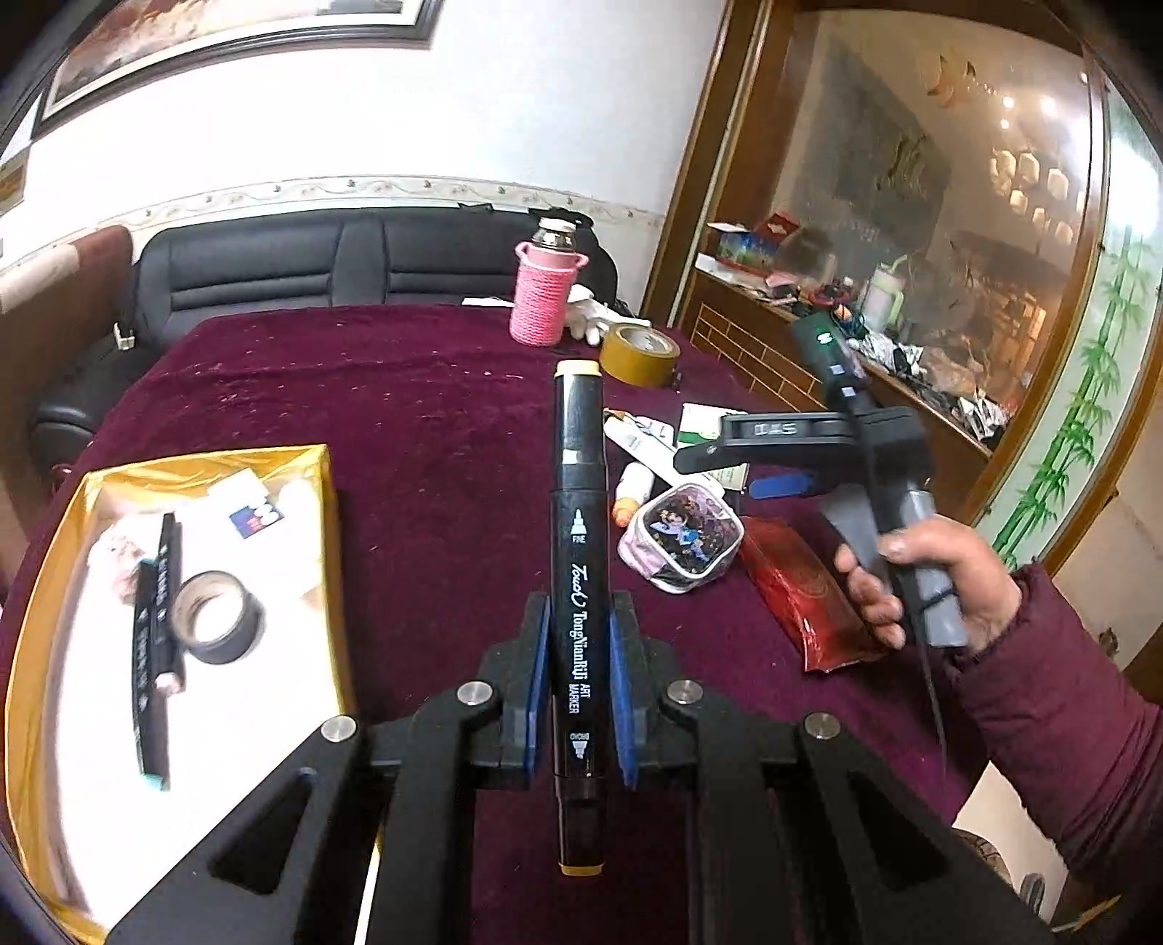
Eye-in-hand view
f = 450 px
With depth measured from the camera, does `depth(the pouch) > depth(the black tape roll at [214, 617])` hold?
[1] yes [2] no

[1]

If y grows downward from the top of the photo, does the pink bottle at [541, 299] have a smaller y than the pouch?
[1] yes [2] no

[1]

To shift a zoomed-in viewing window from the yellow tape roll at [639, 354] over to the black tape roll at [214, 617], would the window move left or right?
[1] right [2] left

[2]

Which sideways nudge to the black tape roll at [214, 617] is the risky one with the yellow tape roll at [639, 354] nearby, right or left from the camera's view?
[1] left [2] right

[2]

